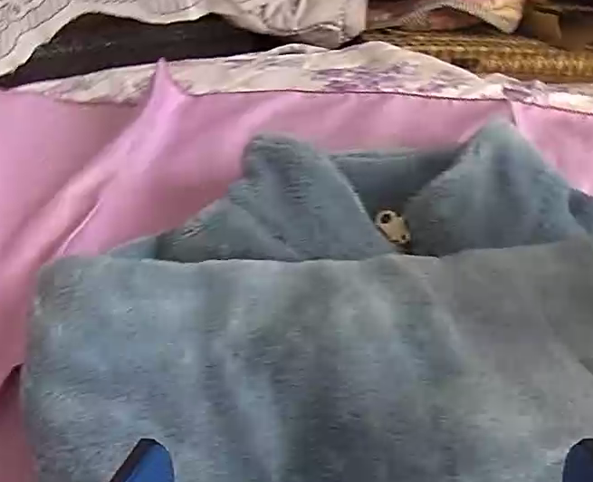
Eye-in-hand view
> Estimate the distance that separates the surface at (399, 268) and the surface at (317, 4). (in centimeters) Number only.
35
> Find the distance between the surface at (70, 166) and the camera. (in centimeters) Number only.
31
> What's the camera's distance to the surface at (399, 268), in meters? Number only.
0.20
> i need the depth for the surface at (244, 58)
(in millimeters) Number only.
438
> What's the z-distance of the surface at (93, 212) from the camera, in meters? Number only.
0.27
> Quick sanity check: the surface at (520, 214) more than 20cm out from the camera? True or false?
true
